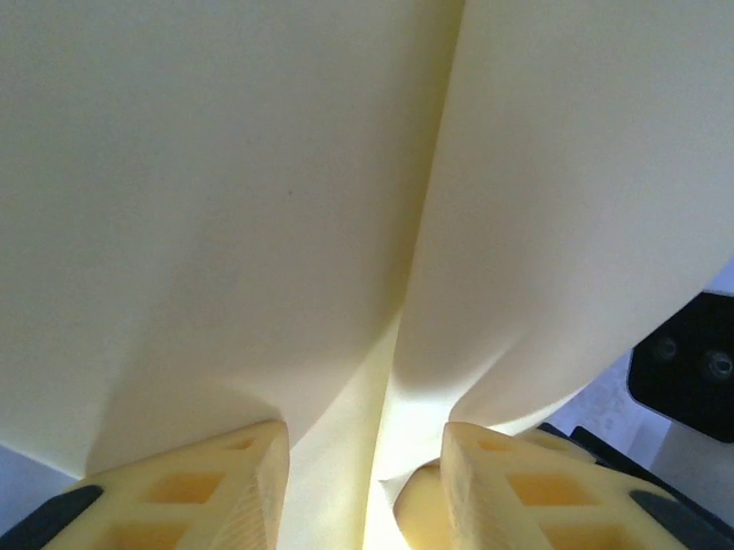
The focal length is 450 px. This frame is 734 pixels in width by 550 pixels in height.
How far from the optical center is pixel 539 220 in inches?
3.94

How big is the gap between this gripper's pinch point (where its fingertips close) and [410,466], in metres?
0.025

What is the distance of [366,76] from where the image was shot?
0.247 feet

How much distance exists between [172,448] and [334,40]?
0.073 metres

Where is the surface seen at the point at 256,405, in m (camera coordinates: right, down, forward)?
(-0.020, 0.024, 0.086)

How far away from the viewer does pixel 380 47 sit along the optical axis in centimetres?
7.4

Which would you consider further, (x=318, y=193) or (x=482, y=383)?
(x=482, y=383)

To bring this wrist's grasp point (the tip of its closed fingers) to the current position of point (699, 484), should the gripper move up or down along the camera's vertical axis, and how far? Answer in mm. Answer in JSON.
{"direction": "down", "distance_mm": 25}

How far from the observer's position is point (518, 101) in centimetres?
9.0

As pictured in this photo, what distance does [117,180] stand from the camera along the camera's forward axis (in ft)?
0.201

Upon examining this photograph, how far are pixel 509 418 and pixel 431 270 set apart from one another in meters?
0.050

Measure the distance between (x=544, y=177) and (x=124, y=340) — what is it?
0.286 ft

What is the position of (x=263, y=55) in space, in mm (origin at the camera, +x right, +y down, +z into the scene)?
(-14, -32, 65)

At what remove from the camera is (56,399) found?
0.216 feet

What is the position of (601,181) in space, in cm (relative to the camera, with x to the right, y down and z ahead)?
(5.6, -2.3, 10.4)

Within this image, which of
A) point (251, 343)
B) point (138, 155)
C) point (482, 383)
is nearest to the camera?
point (138, 155)

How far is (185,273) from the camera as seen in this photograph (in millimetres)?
71

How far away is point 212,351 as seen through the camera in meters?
0.077

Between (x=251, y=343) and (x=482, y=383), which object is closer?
(x=251, y=343)

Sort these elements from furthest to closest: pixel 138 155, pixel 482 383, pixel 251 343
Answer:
pixel 482 383, pixel 251 343, pixel 138 155

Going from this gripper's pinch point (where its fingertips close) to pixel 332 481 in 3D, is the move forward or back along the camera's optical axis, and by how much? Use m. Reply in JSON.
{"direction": "forward", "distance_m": 0.018}

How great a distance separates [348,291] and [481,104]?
0.149 ft

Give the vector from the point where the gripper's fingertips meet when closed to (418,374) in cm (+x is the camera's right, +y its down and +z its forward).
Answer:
(1.3, -1.2, 1.0)

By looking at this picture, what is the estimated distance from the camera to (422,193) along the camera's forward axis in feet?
0.304

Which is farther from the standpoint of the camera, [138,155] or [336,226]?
[336,226]

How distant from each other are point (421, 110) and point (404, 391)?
0.199ft
